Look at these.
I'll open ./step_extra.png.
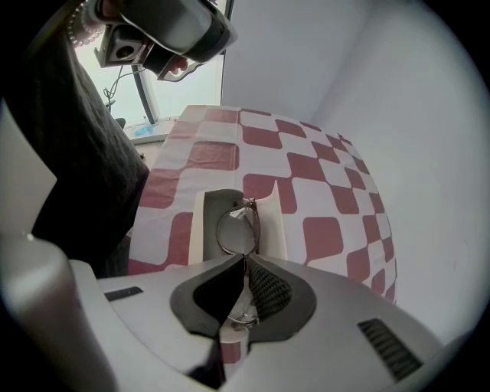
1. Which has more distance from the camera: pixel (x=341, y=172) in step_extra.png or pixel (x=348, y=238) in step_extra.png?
Pixel (x=341, y=172) in step_extra.png
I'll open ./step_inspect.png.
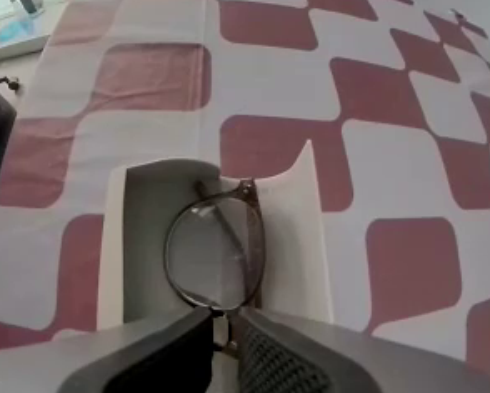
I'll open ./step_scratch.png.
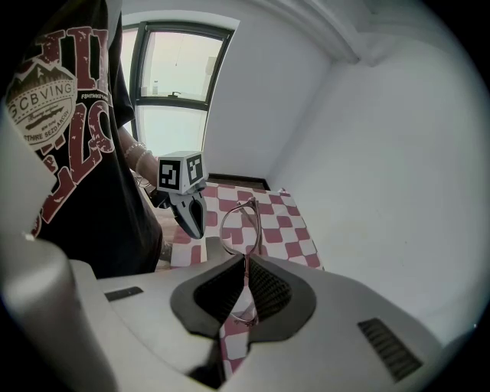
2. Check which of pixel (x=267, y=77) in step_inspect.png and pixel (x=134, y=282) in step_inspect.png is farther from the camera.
Pixel (x=267, y=77) in step_inspect.png
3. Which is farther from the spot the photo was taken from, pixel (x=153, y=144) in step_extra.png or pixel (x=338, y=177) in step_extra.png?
Pixel (x=153, y=144) in step_extra.png
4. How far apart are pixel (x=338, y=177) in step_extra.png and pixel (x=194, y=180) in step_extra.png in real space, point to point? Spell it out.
Twelve inches
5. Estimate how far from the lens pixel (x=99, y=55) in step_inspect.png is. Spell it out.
Six inches
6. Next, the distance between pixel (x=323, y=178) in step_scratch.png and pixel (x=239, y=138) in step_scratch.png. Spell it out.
Forty inches
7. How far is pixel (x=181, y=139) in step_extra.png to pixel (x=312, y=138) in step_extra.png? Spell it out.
Thirteen inches
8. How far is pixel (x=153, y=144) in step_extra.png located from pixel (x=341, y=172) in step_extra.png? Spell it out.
Sixty-seven inches
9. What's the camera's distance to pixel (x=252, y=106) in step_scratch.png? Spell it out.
Forty inches
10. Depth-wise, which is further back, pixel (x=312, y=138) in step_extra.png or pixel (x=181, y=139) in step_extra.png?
Pixel (x=312, y=138) in step_extra.png
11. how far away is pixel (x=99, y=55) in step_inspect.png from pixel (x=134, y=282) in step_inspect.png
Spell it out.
Seven inches
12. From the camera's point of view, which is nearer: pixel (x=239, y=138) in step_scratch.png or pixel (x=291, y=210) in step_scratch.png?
Pixel (x=291, y=210) in step_scratch.png
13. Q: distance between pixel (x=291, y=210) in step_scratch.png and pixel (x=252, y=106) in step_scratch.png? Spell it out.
Forty-three inches
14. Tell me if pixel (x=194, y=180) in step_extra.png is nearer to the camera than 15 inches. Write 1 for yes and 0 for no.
1
